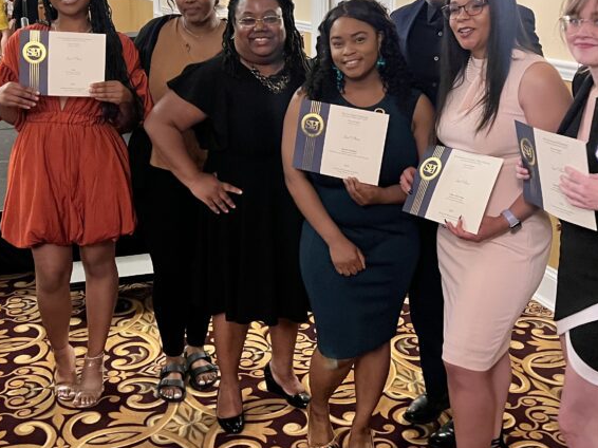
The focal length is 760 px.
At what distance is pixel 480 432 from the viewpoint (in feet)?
6.52

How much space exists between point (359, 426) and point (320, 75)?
1.05m

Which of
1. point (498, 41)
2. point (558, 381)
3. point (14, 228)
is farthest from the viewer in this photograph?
point (558, 381)

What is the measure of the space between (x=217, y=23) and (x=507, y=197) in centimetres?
121

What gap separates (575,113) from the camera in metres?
1.66

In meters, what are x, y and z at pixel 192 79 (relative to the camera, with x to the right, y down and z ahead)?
(-0.30, -0.41, 2.11)

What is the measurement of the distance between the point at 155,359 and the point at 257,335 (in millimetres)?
433

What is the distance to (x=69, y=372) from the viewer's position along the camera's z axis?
273cm

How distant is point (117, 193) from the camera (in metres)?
2.41

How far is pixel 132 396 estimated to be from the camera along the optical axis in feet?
8.98

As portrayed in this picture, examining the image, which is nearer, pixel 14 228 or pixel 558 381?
pixel 14 228

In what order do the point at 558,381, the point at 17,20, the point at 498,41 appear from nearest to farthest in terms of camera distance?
1. the point at 498,41
2. the point at 558,381
3. the point at 17,20

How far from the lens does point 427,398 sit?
8.39ft

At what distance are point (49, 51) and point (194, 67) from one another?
441 mm

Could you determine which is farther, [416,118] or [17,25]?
[17,25]

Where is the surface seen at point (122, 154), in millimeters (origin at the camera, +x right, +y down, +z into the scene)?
(-573, -225, 2425)

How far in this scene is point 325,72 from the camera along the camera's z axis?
6.28 ft

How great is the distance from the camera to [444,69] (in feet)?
6.01

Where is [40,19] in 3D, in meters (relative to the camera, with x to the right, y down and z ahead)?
(-0.87, -0.69, 2.47)

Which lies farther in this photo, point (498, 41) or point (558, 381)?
point (558, 381)

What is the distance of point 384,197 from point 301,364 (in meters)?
1.23

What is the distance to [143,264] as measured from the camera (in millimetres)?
3715

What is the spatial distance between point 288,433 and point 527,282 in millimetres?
1030
